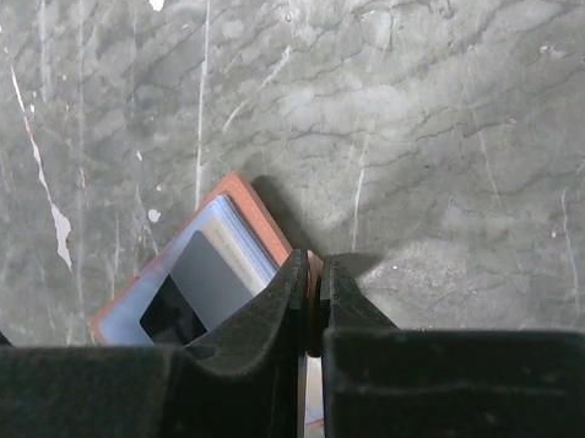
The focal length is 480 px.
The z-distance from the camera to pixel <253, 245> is 19.5 centimetres.
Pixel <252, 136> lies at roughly 19.0 centimetres from the camera.
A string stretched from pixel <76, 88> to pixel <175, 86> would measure 6.7 centimetres.
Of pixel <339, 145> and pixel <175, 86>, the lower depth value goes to pixel <339, 145>.
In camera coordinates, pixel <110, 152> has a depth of 24.1 centimetres.
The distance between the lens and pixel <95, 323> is 27.5 centimetres.
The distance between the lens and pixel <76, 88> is 24.2 centimetres.
